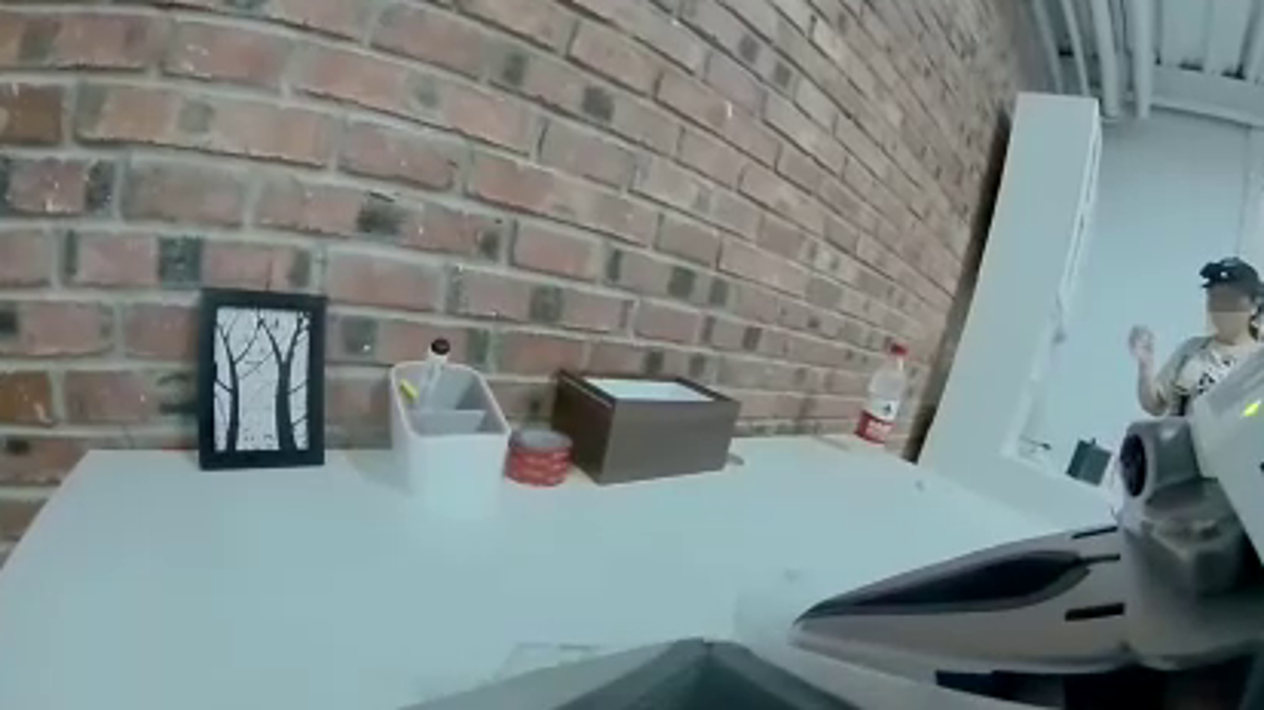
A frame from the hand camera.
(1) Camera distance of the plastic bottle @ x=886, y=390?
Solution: approximately 84.1 centimeters
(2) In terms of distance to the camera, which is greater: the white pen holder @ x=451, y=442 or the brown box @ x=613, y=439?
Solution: the brown box
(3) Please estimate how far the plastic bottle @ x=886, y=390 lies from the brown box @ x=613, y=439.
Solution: approximately 58.0 centimeters
